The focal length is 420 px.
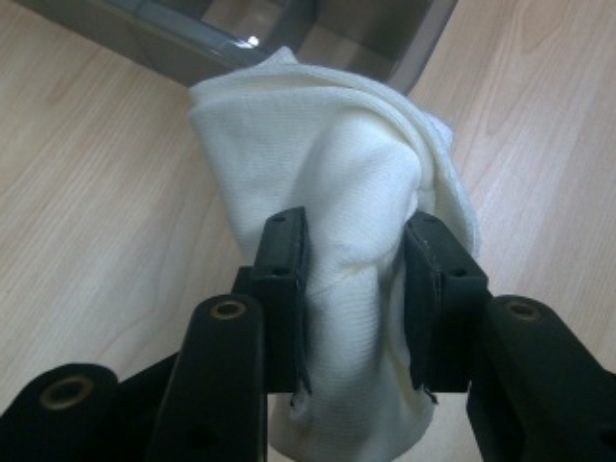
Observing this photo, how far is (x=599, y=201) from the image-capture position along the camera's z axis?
23.0 centimetres

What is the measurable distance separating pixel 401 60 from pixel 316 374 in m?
0.122

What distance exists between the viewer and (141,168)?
0.744 feet

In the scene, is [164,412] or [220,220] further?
[220,220]

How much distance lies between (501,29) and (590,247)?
0.137 meters

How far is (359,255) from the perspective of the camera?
0.090m

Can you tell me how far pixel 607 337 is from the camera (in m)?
0.217

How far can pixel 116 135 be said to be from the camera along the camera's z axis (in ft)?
0.753

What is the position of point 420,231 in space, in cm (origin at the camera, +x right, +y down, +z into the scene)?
(2.5, 0.0, 9.4)

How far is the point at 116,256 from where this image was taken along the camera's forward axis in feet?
0.716

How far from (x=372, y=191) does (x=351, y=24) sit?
0.188m

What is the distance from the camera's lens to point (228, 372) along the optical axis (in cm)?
5.9

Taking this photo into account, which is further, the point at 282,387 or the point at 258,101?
the point at 258,101

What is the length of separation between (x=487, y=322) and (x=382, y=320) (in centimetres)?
2.8

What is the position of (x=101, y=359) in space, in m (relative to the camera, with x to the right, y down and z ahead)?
(-0.104, 0.064, 0.209)

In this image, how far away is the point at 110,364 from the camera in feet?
0.686

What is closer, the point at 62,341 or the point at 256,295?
the point at 256,295

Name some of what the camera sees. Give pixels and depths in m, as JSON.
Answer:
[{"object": "crumpled white cloth", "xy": [328, 164], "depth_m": 0.101}]
